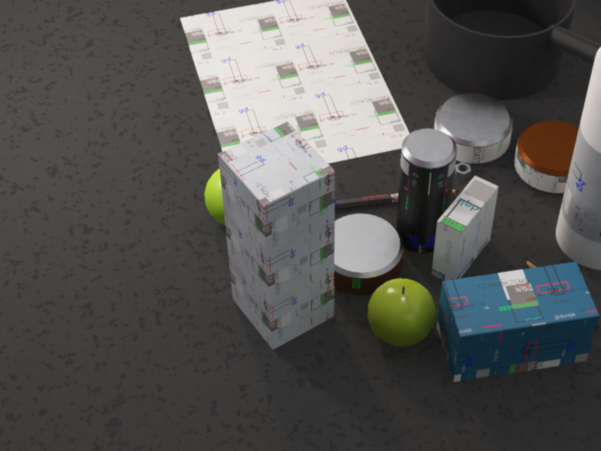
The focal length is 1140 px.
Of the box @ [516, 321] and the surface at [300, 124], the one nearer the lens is the box @ [516, 321].
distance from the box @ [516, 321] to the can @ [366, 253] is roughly 176 millimeters
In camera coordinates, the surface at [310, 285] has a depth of 1060 millimeters.
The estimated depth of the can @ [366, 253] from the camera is 1128 millimeters.
